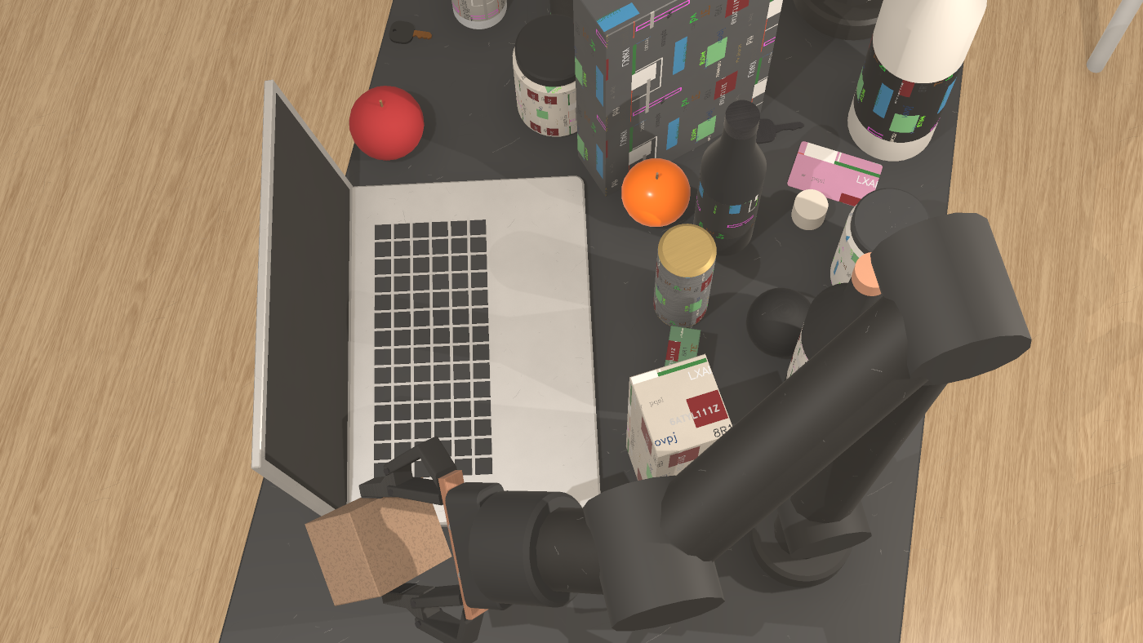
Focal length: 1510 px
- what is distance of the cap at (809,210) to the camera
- 1.49 m
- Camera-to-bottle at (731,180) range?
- 1.36 m
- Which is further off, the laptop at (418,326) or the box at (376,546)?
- the laptop
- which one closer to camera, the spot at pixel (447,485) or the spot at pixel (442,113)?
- the spot at pixel (447,485)
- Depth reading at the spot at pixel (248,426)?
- 2.27 m
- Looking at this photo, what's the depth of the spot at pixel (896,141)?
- 1.50 m
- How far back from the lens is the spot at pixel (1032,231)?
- 2.36 m
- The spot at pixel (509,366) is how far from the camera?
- 1.45 m
